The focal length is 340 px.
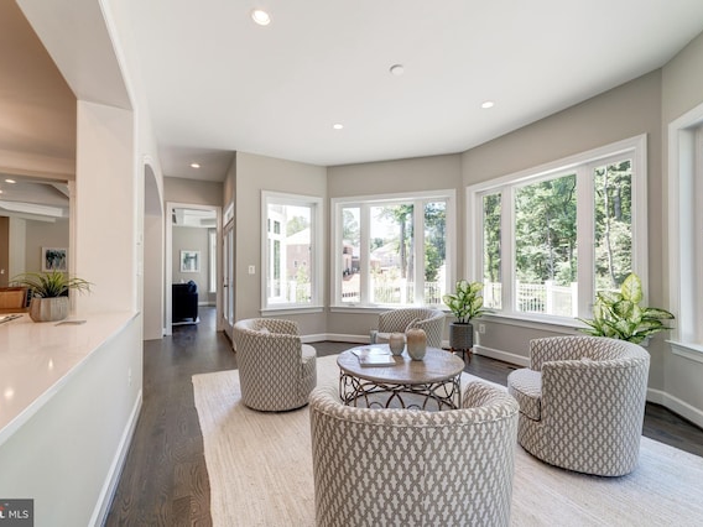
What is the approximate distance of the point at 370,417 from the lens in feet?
3.80

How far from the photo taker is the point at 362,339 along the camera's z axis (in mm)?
5529

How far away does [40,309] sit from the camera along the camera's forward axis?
2037mm

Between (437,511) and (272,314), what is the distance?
14.2 ft

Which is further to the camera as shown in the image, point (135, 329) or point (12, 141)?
point (12, 141)

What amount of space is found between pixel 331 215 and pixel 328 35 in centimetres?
333

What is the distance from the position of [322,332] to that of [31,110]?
4.47 meters

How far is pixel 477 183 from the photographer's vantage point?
194 inches

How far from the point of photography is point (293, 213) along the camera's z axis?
5.62 meters

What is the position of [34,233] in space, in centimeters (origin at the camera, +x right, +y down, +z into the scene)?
(-841, -80, 885)

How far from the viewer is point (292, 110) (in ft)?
12.2

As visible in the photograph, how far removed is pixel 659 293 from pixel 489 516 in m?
3.03

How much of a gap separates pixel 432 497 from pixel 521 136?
4.37 metres

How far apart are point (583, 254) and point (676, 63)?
70.7 inches

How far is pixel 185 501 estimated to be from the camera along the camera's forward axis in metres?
1.84

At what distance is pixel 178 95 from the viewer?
335cm

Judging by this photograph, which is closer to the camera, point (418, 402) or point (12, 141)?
point (418, 402)

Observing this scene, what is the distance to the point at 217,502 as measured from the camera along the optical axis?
5.98 feet

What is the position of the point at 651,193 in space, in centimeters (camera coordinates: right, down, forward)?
(272, -63, 316)

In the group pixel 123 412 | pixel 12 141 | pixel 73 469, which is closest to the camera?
pixel 73 469

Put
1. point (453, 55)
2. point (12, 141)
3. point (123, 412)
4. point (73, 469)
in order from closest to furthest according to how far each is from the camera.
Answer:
1. point (73, 469)
2. point (123, 412)
3. point (453, 55)
4. point (12, 141)

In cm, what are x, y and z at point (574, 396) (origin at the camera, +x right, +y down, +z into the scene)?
(130, 78, 203)

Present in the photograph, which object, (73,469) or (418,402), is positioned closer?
(73,469)
